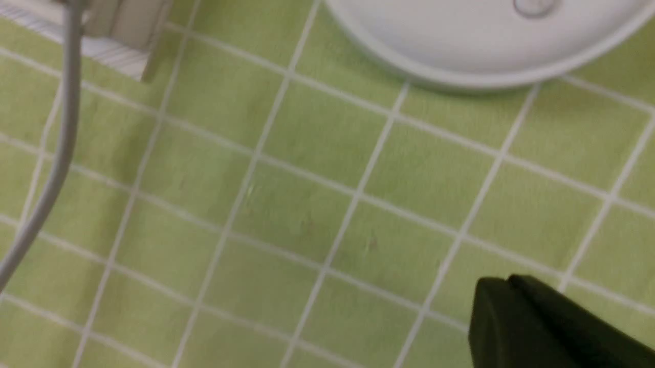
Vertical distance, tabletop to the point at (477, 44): 3.1 centimeters
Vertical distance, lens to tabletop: 20.0 centimeters
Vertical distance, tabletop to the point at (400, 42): 3.0 centimeters
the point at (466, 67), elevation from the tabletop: 2.9 centimeters
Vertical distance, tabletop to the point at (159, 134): 0.0 centimeters
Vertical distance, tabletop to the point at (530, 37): 3.1 centimeters
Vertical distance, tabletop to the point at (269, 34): 0.0 centimeters
